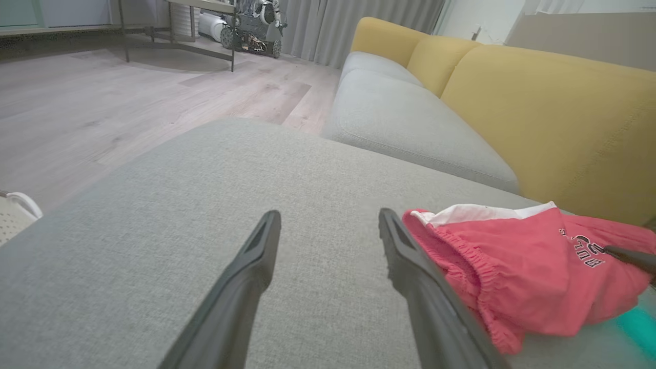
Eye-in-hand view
1. Looking at this photo, what's the depth of the spot at <415, 167>?
Options: 262 millimetres | 462 millimetres | 817 millimetres | 148 millimetres
462 millimetres
2. Looking at this photo, what's the depth of the yellow backrest at <537, 112>?
Options: 1245 millimetres | 445 millimetres | 744 millimetres
744 millimetres
3. Looking at this photo, what's the depth of the spot at <141, 71>?
Options: 902 millimetres | 1554 millimetres
1554 millimetres
4. Looking at this photo, what's the depth of the spot at <385, 49>?
Options: 2541 millimetres | 1447 millimetres
2541 millimetres
5. Looking at this photo, what's the depth of the spot at <534, 245>?
Options: 258 millimetres | 518 millimetres | 1040 millimetres | 128 millimetres
258 millimetres
